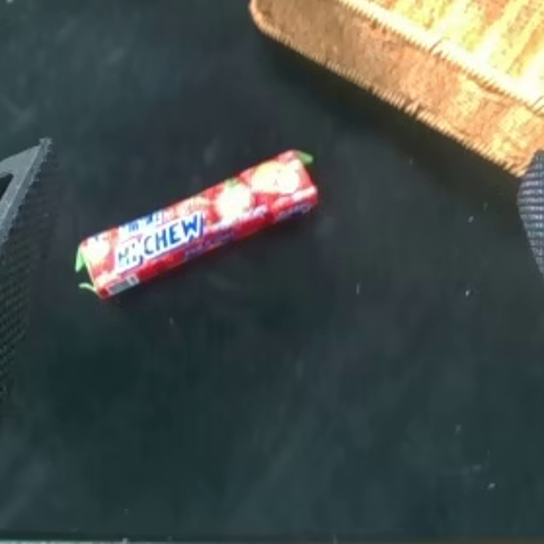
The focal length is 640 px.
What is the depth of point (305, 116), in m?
0.376
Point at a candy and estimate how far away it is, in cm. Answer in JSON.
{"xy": [133, 252], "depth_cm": 32.7}
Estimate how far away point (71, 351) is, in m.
0.328
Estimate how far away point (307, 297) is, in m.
0.331
